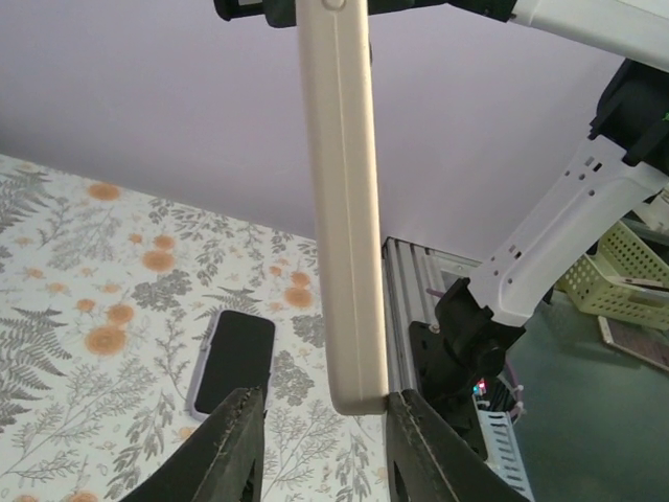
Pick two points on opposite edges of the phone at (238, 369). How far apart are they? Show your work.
Actual span ~ 8.2 cm
Edges: (197, 360), (268, 376)
Apparent span = sqrt((268 - 197)**2 + (376 - 360)**2) = 73 px
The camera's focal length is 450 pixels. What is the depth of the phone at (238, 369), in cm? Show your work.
Depth = focal length * actual span / apparent span = 450 * 8.2 / 73 = 50.5 cm
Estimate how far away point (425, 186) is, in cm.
76.8
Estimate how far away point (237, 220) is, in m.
0.740
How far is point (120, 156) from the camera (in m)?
0.744
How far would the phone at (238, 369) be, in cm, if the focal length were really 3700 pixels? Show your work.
Depth = focal length * actual span / apparent span = 3700 * 8.2 / 73 = 415.6 cm
